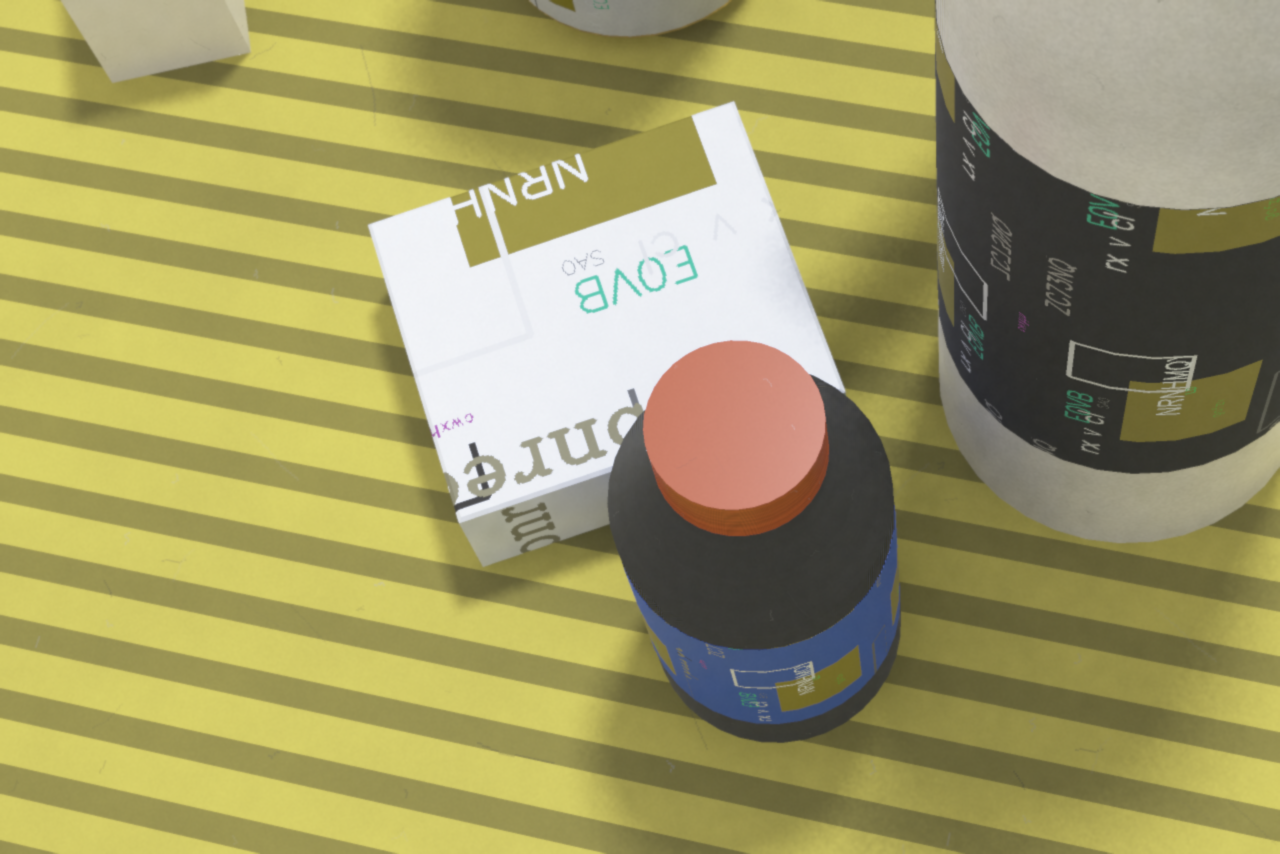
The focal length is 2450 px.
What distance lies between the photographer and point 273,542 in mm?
522

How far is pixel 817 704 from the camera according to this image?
47.2 centimetres

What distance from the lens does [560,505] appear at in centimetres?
49.6

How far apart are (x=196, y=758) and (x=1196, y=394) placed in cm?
21.7

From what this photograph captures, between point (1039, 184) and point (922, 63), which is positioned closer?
point (1039, 184)

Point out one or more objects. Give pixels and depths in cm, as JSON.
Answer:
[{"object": "box", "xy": [583, 313], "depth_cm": 50.2}]

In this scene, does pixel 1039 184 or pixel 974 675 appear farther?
pixel 974 675

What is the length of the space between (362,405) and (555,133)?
0.251ft

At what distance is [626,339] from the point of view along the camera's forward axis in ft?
1.635

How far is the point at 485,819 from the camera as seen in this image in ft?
1.621

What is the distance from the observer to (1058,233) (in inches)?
15.04

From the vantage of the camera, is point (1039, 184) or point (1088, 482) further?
point (1088, 482)

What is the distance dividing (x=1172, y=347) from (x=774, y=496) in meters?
0.072

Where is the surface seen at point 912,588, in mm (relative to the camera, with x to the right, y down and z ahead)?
(56, 33, 502)

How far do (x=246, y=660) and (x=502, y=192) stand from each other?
112mm

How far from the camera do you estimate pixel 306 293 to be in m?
0.543

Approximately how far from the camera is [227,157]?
559mm

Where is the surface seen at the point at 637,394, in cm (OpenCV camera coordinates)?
(-0.1, -0.7, 49.3)
